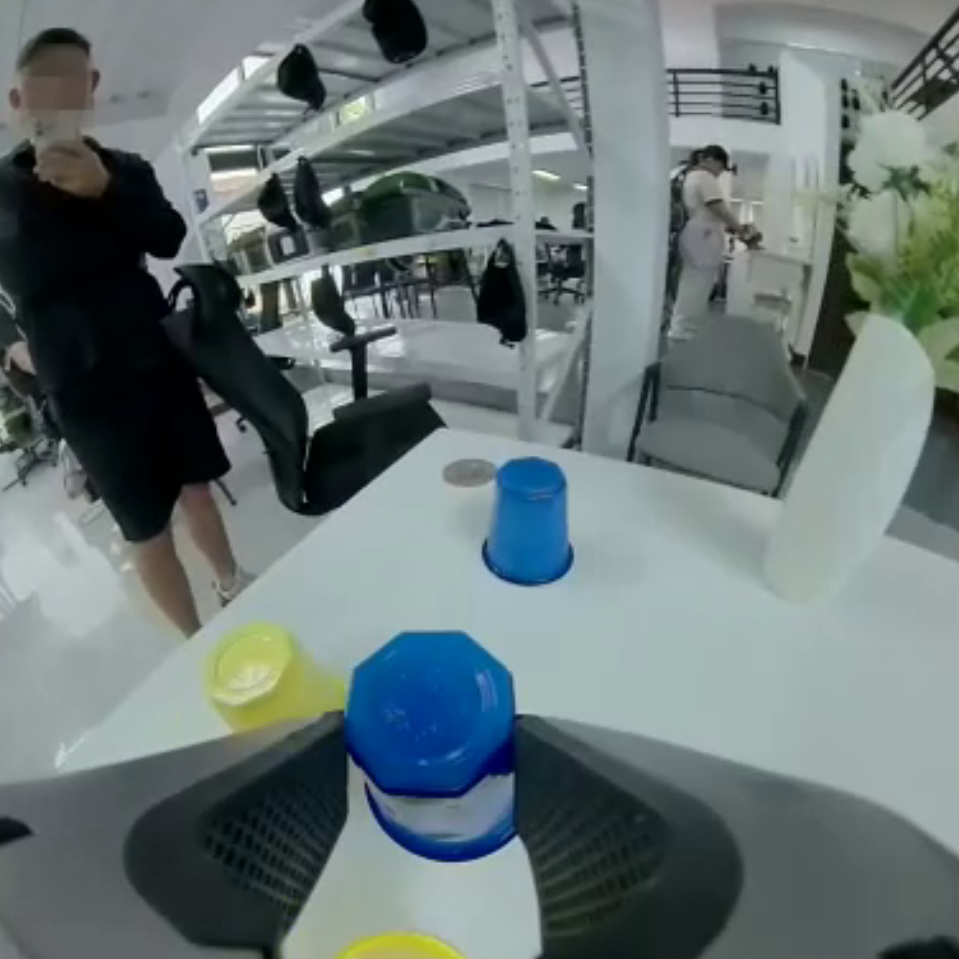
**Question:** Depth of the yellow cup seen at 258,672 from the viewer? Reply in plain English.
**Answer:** The camera is 6.2 in from the yellow cup seen at 258,672.

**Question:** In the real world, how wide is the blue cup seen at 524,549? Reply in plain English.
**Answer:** Roughly 2.1 in.

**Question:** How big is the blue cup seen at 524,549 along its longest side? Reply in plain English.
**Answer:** Maybe 3.5 in.

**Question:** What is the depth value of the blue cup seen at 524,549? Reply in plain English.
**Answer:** That's 10.5 in.

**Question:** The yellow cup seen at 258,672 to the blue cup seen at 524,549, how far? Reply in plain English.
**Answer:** roughly 7.3 in

